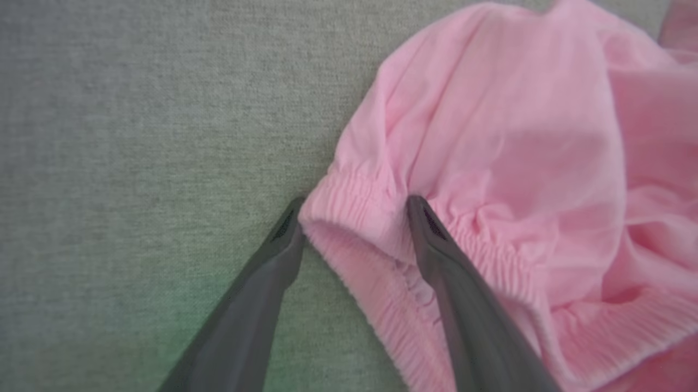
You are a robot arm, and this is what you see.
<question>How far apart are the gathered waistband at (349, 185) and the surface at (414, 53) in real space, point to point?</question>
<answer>2.2 inches</answer>
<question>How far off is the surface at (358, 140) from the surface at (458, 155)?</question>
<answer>1.4 inches</answer>
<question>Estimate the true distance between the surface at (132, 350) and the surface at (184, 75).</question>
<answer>3.7 inches</answer>
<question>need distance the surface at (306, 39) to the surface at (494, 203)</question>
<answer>3.7 inches</answer>
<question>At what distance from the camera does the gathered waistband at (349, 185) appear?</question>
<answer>3.5 inches</answer>
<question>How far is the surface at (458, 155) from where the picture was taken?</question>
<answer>3.6 inches</answer>
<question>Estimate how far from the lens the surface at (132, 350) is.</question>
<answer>3.3 inches</answer>
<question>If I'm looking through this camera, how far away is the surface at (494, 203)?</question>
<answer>3.9 inches</answer>
